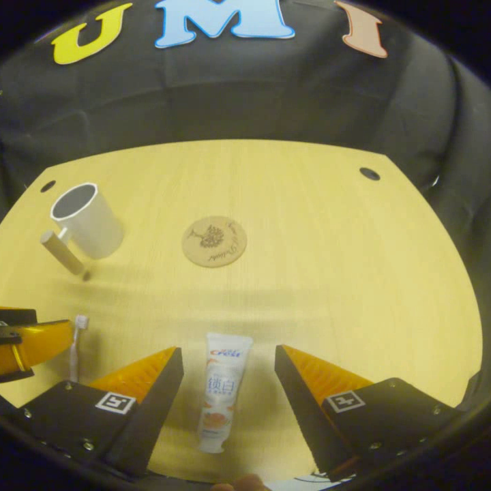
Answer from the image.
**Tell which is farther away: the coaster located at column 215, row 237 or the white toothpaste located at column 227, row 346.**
The coaster.

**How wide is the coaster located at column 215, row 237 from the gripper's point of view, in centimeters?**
9.5cm.

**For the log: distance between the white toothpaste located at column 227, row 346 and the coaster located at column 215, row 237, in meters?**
0.179m.

